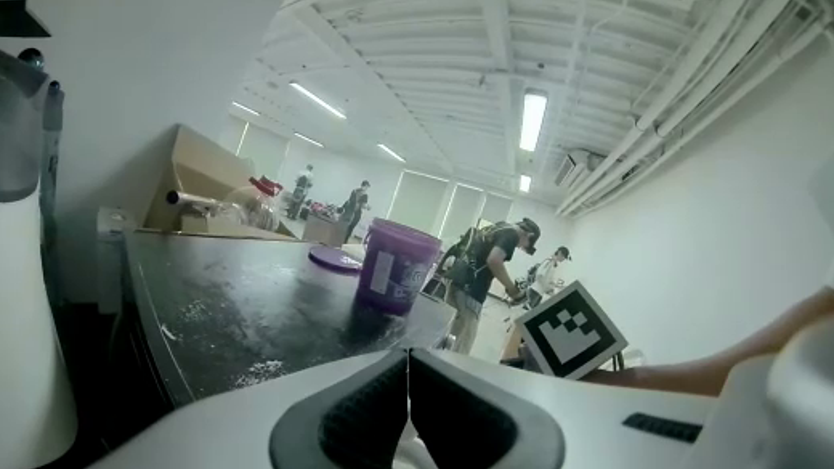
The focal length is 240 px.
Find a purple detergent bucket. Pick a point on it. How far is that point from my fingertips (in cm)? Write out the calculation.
Where the fingertips would meet: pixel (421, 343), depth ≈ 11.0 cm
Purple detergent bucket: pixel (398, 262), depth ≈ 46.5 cm
Forward = object depth - fingertip depth = 46.5 - 11.0 = 35.5 cm
Right of the fingertips ≈ -2.0 cm
Down from the fingertips ≈ 0.6 cm
Straight-line distance = sqrt(forward^2 + right^2 + down^2) = sqrt(35.5^2 + (-2.0)^2 + 0.6^2) = 35.6 cm
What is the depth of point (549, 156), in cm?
330.0
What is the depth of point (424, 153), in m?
4.160
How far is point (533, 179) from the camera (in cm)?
409.1
